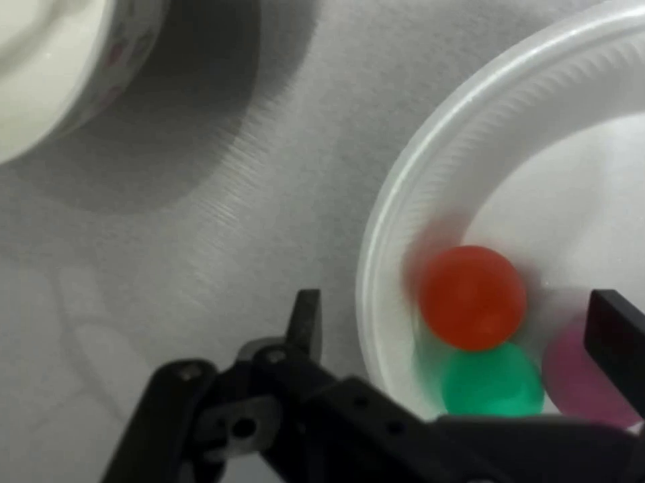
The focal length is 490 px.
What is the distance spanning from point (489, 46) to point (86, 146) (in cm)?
19.4

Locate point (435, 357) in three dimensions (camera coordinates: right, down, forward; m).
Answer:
(0.047, 0.048, 0.201)

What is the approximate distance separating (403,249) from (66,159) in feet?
0.596

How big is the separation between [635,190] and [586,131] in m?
0.028

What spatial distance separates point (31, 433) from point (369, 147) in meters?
0.307

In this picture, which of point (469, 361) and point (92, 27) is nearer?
point (469, 361)

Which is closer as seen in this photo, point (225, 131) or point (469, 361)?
point (469, 361)

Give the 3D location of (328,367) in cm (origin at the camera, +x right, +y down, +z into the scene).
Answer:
(0.3, 6.3, 24.8)

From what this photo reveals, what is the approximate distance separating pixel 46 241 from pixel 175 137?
0.352 feet

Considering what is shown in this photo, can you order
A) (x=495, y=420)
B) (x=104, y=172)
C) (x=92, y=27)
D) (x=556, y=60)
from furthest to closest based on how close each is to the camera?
(x=104, y=172), (x=92, y=27), (x=556, y=60), (x=495, y=420)

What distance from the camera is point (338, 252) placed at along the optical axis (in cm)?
22.6

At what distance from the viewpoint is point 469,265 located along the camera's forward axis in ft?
0.576

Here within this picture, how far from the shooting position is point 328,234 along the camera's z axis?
224 millimetres

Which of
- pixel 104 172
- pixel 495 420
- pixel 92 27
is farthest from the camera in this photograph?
pixel 104 172

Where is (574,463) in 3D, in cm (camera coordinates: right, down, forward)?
(4.4, 3.9, 8.2)

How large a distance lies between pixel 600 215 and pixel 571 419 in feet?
0.358

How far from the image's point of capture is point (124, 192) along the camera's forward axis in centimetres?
25.5

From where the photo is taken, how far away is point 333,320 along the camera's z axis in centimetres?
23.8

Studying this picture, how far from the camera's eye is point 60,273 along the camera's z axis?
288 mm

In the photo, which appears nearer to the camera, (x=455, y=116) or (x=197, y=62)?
(x=455, y=116)

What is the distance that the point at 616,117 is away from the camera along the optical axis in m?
0.165

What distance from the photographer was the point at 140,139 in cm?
24.2

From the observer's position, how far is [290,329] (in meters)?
0.130
